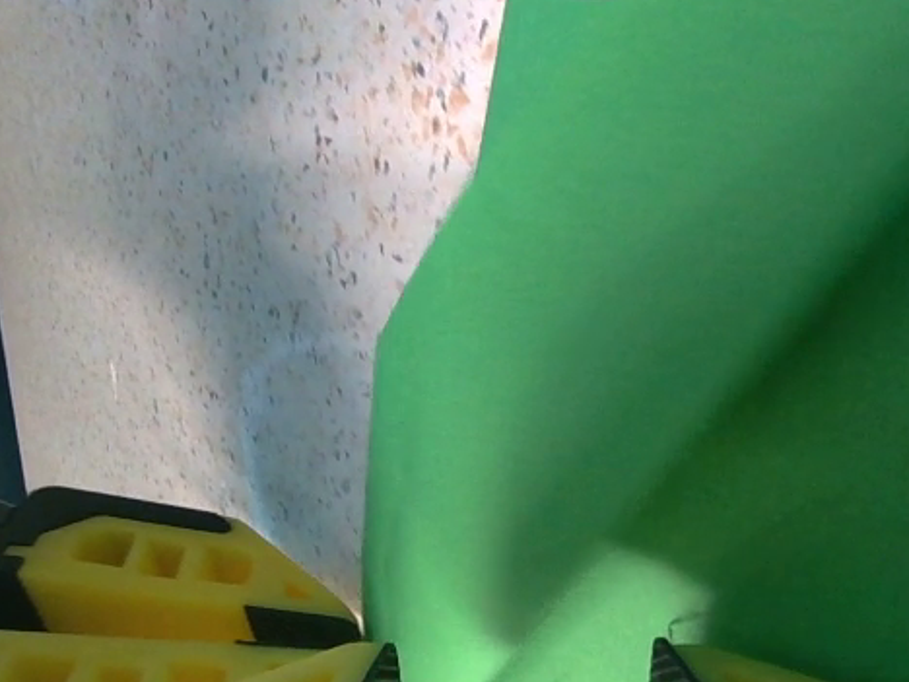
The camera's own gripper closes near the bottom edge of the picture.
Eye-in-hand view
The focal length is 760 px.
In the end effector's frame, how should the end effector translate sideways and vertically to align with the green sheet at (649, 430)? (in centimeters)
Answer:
Right by 1.5 cm / up by 2.8 cm.
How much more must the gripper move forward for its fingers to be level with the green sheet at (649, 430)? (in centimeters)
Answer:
1.3 cm.
